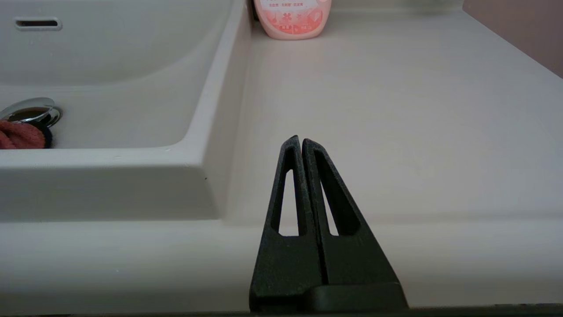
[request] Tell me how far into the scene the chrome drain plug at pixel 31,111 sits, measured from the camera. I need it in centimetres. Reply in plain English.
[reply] The chrome drain plug at pixel 31,111 has a depth from the camera of 38.5 cm.
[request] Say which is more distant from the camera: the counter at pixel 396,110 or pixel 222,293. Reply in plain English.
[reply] Looking at the counter at pixel 396,110 and pixel 222,293, the one further back is the counter at pixel 396,110.
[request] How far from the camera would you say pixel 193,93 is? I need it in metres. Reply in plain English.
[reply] The distance from the camera to pixel 193,93 is 0.368 m.
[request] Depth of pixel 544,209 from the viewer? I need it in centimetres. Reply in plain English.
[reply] Along the camera's viewing axis, pixel 544,209 is 20.7 cm out.
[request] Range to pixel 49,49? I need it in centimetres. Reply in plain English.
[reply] The distance from the camera to pixel 49,49 is 41.5 cm.
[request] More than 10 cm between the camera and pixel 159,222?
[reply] yes
